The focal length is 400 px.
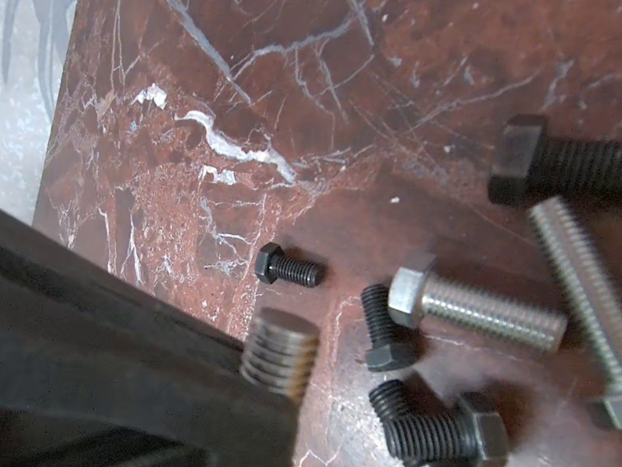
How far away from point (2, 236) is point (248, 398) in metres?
0.053

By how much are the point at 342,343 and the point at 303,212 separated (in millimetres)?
65

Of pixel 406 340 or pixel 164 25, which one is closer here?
pixel 406 340

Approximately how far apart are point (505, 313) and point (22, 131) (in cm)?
57.7

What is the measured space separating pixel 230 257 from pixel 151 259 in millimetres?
88

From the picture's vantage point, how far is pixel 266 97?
23.9 cm

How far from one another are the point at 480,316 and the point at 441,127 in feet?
0.236

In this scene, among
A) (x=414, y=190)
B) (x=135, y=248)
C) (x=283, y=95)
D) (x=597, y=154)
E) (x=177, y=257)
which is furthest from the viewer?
(x=135, y=248)

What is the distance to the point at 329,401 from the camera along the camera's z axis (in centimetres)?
19.1

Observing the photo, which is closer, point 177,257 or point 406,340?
point 406,340

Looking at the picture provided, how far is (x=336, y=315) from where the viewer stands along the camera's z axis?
195 millimetres

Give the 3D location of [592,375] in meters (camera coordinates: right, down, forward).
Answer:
(0.084, 0.042, 0.144)

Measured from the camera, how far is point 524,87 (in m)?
0.167

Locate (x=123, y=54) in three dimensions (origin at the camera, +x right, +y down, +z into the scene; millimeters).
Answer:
(-168, -149, 347)

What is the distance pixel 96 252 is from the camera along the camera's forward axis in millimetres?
346

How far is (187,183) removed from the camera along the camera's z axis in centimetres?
27.3

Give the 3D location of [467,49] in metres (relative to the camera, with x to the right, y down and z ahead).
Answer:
(0.056, -0.064, 0.179)

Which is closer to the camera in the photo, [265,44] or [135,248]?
[265,44]

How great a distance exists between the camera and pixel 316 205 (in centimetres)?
20.9

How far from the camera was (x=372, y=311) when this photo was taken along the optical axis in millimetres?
172

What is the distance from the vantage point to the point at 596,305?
0.441 ft

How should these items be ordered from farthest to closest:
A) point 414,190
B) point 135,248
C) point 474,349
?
point 135,248
point 414,190
point 474,349

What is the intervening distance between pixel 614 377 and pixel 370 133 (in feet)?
0.389
